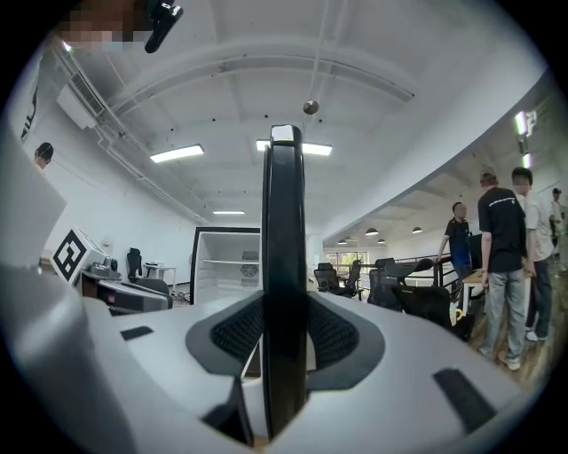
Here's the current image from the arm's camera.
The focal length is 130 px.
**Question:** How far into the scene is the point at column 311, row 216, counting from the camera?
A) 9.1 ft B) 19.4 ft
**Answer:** B)

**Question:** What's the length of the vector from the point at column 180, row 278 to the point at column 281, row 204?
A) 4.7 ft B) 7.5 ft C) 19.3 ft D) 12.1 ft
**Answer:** C)

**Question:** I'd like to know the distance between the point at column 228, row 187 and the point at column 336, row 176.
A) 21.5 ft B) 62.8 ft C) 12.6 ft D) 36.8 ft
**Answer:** C)

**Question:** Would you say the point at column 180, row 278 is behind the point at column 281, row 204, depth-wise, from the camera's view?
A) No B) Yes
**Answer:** B)

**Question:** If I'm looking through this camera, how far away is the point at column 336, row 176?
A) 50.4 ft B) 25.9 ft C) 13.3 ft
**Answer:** C)

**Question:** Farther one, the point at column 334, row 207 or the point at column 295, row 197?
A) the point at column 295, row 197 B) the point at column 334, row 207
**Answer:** B)

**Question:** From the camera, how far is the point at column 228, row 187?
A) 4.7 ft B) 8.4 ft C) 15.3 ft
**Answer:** C)

